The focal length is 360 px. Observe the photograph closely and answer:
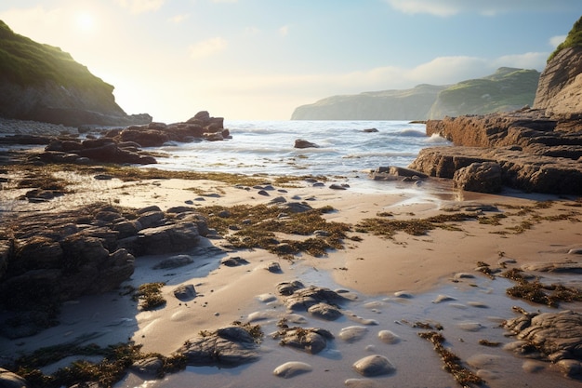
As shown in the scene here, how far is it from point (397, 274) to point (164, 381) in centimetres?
334

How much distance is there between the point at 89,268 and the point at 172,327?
145 cm

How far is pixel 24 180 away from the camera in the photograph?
1112 centimetres

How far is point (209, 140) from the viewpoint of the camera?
131ft

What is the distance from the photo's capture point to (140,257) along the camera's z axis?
217 inches

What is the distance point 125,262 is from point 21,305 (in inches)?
45.0

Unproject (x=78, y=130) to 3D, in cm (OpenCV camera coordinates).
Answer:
(-2633, -784, 4488)

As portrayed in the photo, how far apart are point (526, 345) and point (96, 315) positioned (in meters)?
4.27

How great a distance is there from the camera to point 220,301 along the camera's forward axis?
13.9 feet

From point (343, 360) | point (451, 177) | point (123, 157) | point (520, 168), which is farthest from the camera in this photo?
point (123, 157)

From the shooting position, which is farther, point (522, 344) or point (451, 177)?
point (451, 177)

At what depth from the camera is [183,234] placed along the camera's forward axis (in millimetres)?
5859

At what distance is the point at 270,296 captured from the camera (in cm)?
434

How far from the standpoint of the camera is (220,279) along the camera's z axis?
15.9ft

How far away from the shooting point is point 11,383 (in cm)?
256

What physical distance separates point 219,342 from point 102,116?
64.5 metres

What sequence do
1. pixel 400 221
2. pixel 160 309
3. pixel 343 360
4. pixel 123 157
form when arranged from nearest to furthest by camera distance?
pixel 343 360 < pixel 160 309 < pixel 400 221 < pixel 123 157

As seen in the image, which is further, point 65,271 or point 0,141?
point 0,141

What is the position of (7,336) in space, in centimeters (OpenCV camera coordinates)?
(-270, 136, 345)

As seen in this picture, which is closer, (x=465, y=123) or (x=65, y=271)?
(x=65, y=271)

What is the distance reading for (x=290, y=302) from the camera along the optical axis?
4.11m

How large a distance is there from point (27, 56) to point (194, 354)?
73365mm

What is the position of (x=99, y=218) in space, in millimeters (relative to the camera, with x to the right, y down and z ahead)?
(-3080, 390, 5836)
